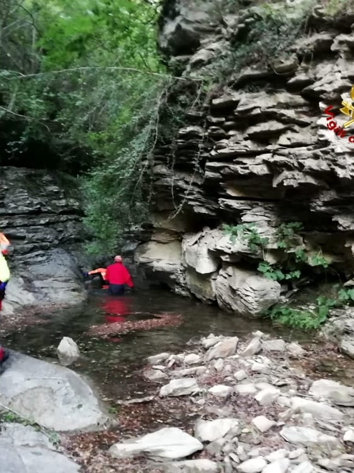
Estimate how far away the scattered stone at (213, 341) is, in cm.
586.3
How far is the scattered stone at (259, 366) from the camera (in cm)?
484.0
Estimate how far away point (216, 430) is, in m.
3.459
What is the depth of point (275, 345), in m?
5.680
